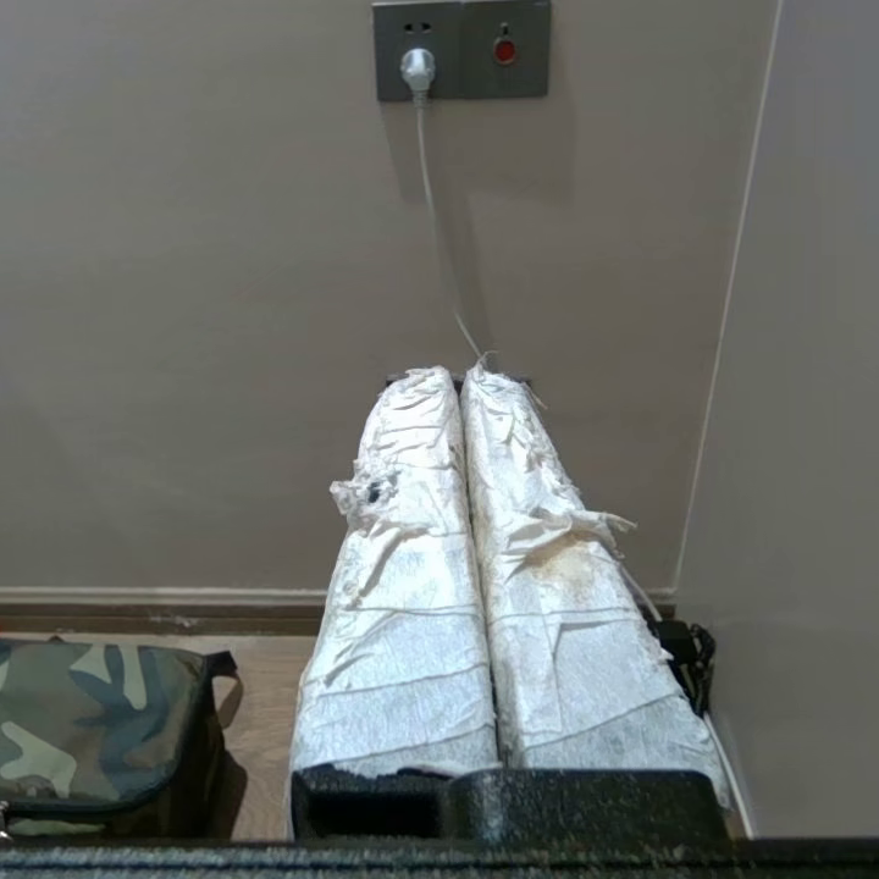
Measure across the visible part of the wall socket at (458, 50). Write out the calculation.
Physical size ≈ 17.5 cm
Edge pixels: (375, 50), (548, 50)
Size in the image = 548 - 375 = 173 px
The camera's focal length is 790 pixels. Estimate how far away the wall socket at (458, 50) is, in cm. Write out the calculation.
Distance from the camera = focal length * physical size / size in the image = 790 * 17.5 / 173 = 79.9 cm
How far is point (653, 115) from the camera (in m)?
0.82
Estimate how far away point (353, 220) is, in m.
0.87
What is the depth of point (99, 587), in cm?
114.0
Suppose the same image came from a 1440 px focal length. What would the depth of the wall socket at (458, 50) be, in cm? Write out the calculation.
Distance from the camera = focal length * physical size / size in the image = 1440 * 17.5 / 173 = 145.7 cm
